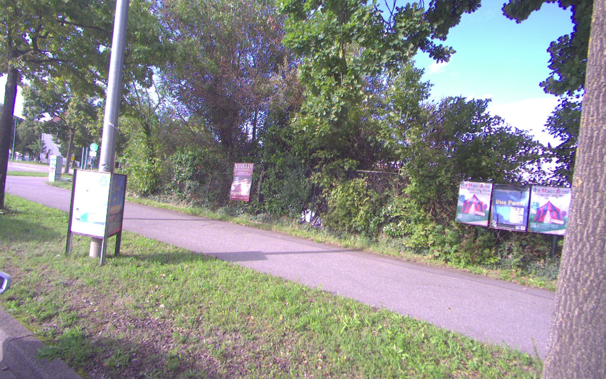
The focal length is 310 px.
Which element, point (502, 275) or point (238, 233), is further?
point (238, 233)

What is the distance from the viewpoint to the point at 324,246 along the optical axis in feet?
24.2

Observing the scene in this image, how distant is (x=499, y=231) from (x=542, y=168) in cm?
143

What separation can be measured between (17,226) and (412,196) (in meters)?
8.52

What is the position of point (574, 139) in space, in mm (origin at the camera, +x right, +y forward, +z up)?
(6258, 7206, 1293)

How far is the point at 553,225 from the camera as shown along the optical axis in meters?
5.87

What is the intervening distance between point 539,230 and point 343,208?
397cm

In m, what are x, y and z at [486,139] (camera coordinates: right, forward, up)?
(3.90, 6.66, 1.21)

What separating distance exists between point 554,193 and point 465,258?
1980 mm

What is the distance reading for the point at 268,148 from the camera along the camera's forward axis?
9592 millimetres

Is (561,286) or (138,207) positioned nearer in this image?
(561,286)

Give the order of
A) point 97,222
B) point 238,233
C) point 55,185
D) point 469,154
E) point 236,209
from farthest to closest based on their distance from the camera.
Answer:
point 55,185 → point 236,209 → point 238,233 → point 469,154 → point 97,222

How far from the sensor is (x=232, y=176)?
10340 millimetres

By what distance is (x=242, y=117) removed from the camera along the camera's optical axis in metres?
9.46

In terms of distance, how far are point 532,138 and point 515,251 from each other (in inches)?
103

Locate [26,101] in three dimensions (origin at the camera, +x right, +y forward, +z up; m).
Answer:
(-23.03, 25.84, 7.66)

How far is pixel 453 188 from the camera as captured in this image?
6.82m

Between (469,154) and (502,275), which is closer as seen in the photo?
(502,275)

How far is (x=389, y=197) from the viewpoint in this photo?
28.0ft

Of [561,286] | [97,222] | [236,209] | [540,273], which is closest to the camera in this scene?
[97,222]

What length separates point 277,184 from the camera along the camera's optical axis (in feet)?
30.5

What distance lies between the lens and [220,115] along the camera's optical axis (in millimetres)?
11045

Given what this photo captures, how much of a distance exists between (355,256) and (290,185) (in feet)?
10.8
